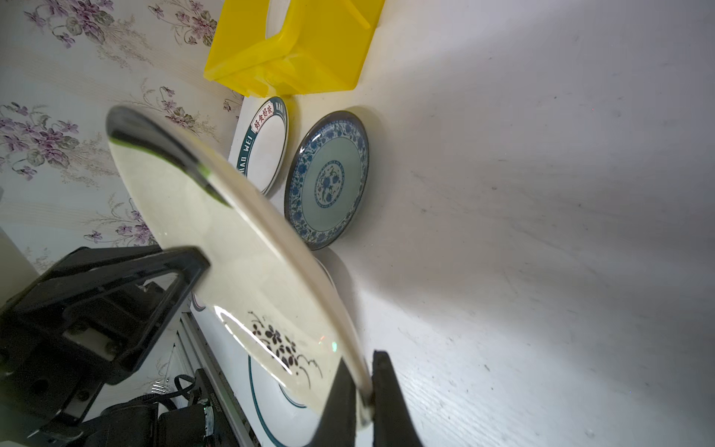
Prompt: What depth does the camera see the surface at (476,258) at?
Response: Around 6.6 in.

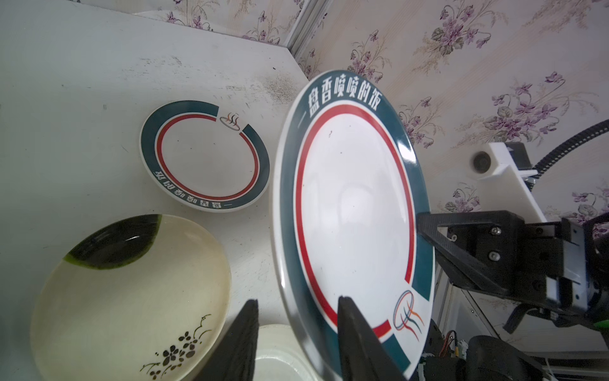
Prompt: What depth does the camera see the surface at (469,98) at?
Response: Around 18.8 in.

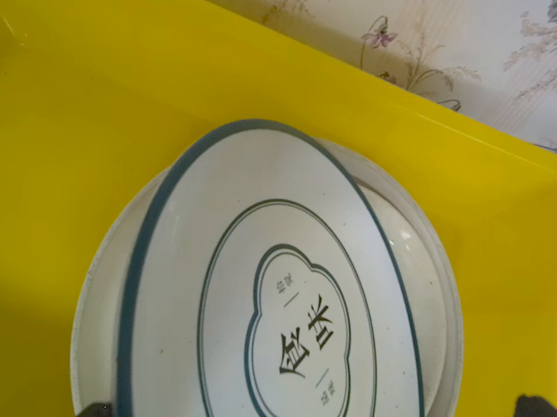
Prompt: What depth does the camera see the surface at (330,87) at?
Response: Around 8.4 in.

